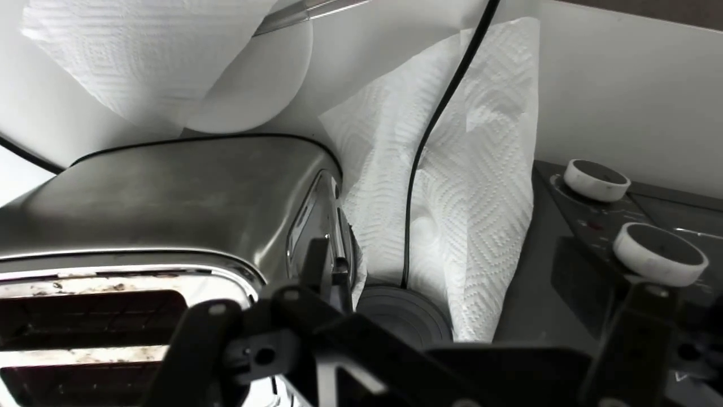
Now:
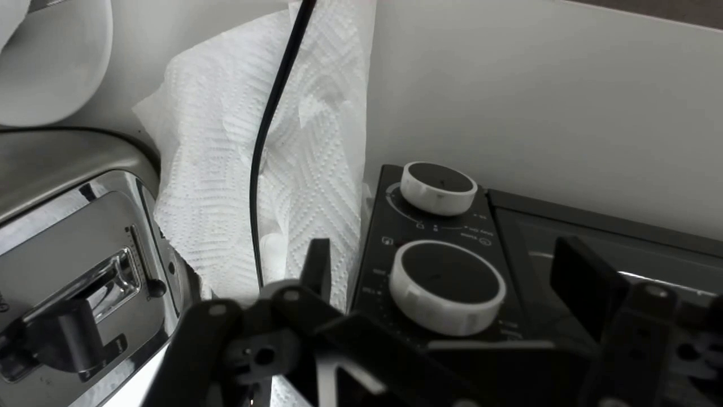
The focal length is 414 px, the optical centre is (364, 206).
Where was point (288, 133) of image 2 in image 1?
[448, 135]
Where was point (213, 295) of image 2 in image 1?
[366, 270]
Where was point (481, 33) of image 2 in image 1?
[614, 51]
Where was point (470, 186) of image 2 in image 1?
[624, 180]
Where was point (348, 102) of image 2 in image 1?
[525, 113]
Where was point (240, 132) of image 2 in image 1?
[405, 135]
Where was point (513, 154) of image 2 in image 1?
[628, 148]
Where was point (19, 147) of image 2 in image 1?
[244, 153]
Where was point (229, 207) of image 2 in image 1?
[386, 197]
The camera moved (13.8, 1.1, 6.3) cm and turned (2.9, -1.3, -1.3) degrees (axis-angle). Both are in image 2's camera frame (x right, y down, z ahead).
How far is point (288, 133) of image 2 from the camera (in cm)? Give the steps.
In image 1: (448, 135)
Lens distortion: small
Without the rotation = (448, 135) rotated by (-2.9, 1.3, 1.3) degrees = (459, 158)
Parallax in x = 459 - 288 = 171 px
Pixels from centre = 459 - 364 = 95 px
Depth = (focal length · move right - pixels from centre · move ahead) / parallax = (414 · 13.8 - 95 · 6.3) / 171 = (5713.2 - 598.5) / 171 = 5114.7 / 171 = 29.9 cm
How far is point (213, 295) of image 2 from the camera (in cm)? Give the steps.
In image 1: (366, 270)
Lens distortion: small
Without the rotation = (366, 270) rotated by (-2.9, 1.3, 1.3) degrees = (374, 292)
Parallax in x = 374 - 213 = 161 px
Pixels from centre = 374 - 364 = 10 px
Depth = (focal length · move right - pixels from centre · move ahead) / parallax = (414 · 13.8 - 10 · 6.3) / 161 = (5713.2 - 63) / 161 = 5650.2 / 161 = 35.1 cm
